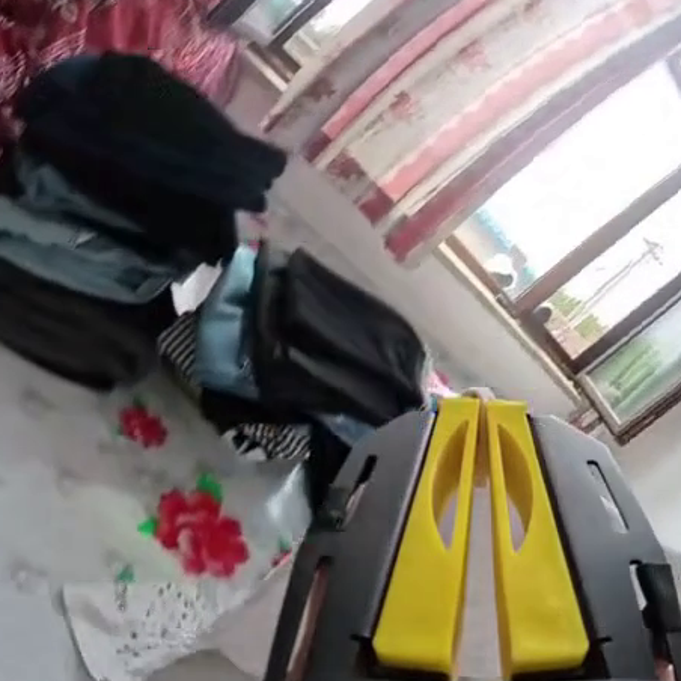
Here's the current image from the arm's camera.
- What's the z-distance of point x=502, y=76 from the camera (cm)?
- about 136.2 centimetres
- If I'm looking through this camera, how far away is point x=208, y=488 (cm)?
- about 63.0 centimetres
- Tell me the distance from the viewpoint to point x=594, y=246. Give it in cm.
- about 189.2 centimetres
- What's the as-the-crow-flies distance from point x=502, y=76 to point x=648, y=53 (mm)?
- about 657 millimetres
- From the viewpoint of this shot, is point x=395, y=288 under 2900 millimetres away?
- yes
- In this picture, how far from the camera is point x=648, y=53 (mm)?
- about 1214 millimetres
